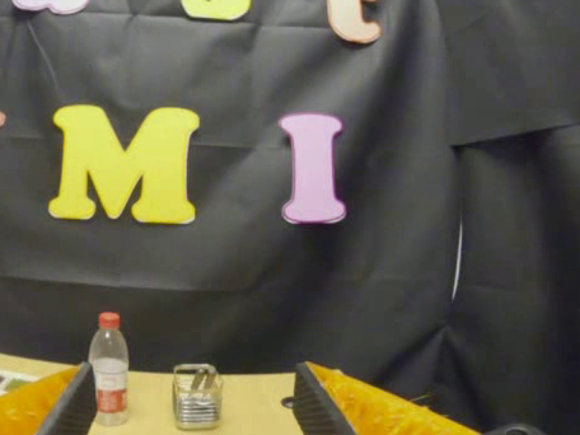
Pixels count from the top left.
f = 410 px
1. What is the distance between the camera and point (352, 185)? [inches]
It's roughly 41.0in from the lens.
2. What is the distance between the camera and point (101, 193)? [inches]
It's roughly 35.2in from the lens.
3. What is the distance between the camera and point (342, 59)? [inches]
It's roughly 40.8in from the lens.
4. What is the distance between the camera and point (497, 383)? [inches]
It's roughly 32.3in from the lens.
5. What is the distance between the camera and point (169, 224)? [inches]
It's roughly 37.0in from the lens.
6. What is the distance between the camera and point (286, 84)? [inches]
It's roughly 39.5in from the lens.
